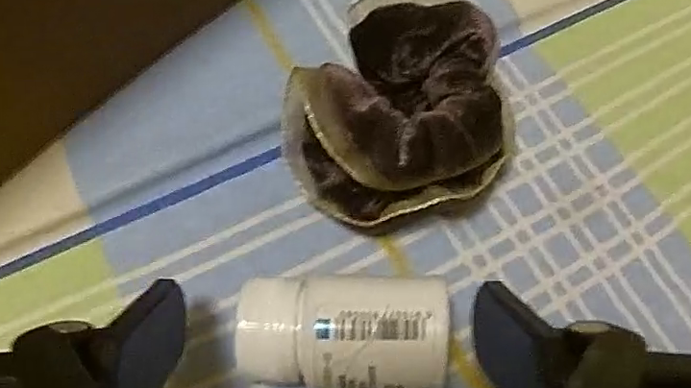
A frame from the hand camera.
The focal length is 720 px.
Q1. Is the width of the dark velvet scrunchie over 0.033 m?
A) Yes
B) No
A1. A

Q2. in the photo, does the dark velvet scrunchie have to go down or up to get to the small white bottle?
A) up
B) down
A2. B

